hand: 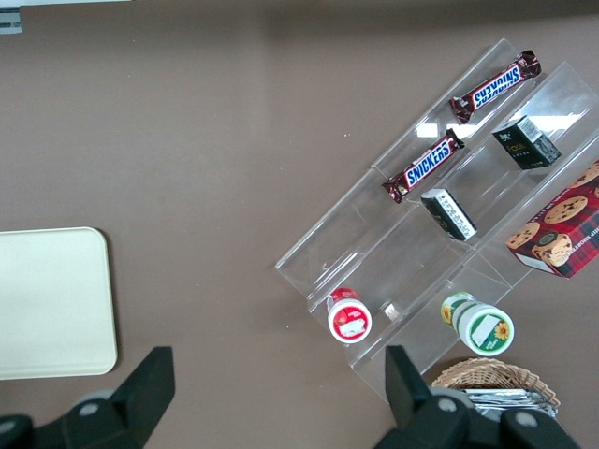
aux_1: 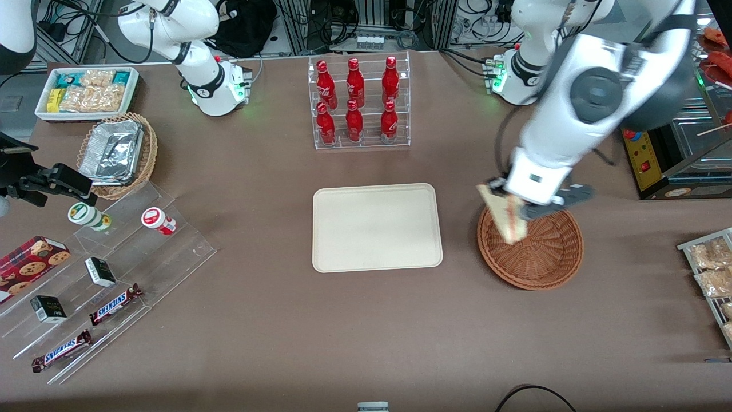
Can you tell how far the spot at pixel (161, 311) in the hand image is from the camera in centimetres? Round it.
63 cm

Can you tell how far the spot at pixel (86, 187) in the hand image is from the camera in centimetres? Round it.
61 cm

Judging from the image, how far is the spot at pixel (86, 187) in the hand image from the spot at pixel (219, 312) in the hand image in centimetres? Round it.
30 cm

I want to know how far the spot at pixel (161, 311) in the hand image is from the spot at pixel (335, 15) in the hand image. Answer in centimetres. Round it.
57 cm

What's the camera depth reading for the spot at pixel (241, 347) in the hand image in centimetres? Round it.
64 cm

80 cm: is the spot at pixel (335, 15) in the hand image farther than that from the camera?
No

